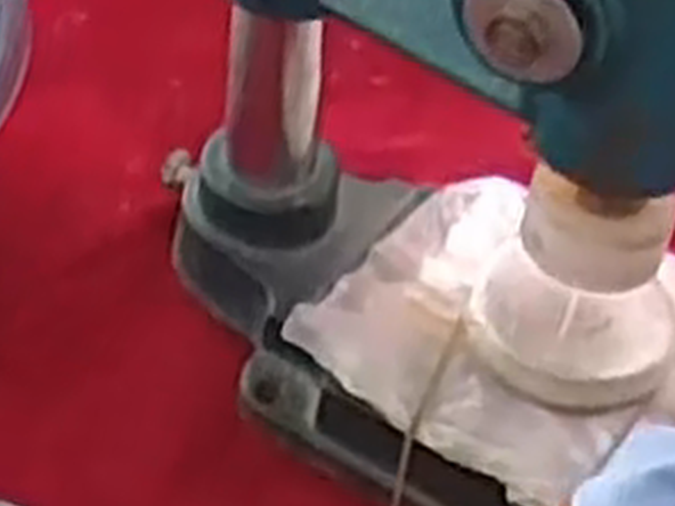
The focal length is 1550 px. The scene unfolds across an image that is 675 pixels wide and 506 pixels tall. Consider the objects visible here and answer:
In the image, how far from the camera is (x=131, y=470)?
45.9 centimetres

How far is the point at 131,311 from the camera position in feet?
1.65

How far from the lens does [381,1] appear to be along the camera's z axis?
0.41 metres

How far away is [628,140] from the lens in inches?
14.69

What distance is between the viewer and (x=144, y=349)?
49.5 cm

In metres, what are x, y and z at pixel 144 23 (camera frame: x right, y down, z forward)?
(-0.075, -0.089, 0.596)

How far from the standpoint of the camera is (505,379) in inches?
17.48

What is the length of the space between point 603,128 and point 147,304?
19.1 cm

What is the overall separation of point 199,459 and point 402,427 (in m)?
0.07

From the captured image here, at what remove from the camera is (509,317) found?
448 mm

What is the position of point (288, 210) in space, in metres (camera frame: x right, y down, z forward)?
(-0.015, -0.013, 0.482)

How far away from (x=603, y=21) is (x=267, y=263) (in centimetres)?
16.8

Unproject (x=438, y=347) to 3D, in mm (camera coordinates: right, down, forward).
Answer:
(30, 27, 463)

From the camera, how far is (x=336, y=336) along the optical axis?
0.44 m

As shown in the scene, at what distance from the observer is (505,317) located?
44.7cm

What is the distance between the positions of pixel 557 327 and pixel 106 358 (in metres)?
0.14
